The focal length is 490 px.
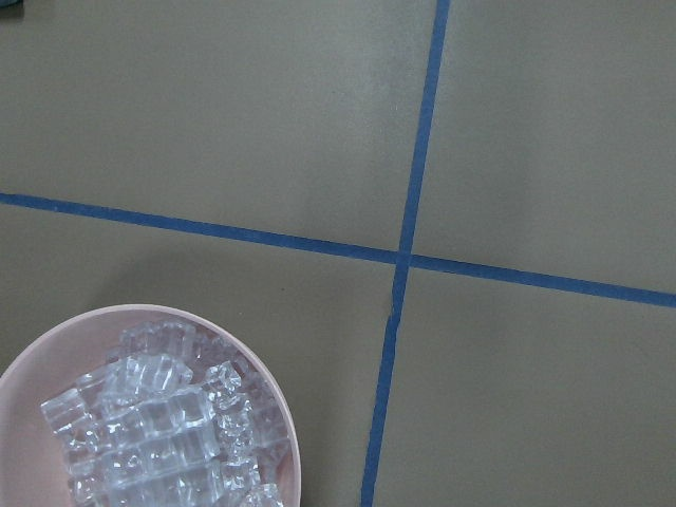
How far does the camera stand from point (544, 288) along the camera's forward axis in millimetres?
373

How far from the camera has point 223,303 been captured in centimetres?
39.0

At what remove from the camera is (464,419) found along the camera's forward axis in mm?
368

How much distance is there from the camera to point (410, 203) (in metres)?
0.39

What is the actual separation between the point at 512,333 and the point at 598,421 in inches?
3.49

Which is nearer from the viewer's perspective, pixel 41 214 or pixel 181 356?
pixel 181 356

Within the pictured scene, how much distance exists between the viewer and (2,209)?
413 mm

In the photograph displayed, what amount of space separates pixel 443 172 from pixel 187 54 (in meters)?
0.24

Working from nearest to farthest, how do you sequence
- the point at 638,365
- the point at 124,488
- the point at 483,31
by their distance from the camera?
the point at 124,488, the point at 638,365, the point at 483,31

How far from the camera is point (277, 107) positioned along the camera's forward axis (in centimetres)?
40.3

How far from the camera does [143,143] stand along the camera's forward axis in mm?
409

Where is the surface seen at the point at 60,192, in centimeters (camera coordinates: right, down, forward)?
(-23.4, -5.0, 41.0)

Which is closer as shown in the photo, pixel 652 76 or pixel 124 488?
pixel 124 488

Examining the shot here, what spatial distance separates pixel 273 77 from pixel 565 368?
1.069 ft

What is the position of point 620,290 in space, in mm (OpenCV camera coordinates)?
(213, 30, 369)

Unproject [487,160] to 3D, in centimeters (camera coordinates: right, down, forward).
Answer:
(11.7, -7.3, 38.6)

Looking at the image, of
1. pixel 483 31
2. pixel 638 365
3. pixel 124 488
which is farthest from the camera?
pixel 483 31

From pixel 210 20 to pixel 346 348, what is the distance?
29.7cm

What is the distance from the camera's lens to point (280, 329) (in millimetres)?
385

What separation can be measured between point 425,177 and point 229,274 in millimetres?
174

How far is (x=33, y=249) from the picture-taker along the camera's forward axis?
1.335ft

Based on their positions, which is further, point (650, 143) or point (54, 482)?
point (650, 143)

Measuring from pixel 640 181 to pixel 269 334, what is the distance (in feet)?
1.02
